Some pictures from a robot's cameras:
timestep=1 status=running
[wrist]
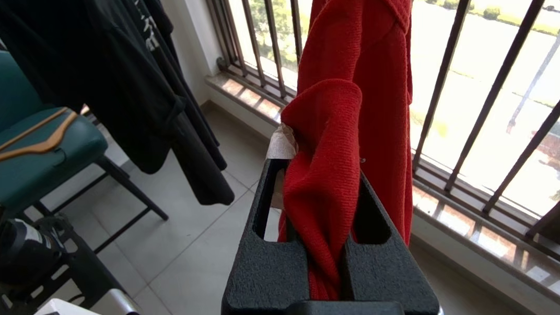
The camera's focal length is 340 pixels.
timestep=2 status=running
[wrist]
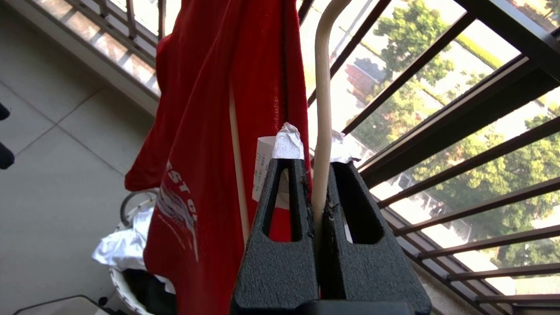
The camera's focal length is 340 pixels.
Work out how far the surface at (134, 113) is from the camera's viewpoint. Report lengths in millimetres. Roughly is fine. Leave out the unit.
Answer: 1346
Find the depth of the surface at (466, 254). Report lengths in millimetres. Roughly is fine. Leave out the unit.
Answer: 1089
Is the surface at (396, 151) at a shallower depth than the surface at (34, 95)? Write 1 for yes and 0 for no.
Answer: 1
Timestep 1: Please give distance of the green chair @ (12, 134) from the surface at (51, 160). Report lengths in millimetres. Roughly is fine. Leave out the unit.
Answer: 244
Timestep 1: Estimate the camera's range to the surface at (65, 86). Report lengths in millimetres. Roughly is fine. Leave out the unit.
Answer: 752
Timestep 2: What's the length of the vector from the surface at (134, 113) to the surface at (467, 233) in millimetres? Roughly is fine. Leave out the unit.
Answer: 1258
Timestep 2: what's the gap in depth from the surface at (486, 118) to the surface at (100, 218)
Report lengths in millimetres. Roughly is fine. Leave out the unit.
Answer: 490
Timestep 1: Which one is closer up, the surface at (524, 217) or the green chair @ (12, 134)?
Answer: surface at (524, 217)
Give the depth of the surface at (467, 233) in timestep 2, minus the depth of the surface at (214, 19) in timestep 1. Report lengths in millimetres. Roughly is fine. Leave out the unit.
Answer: -537
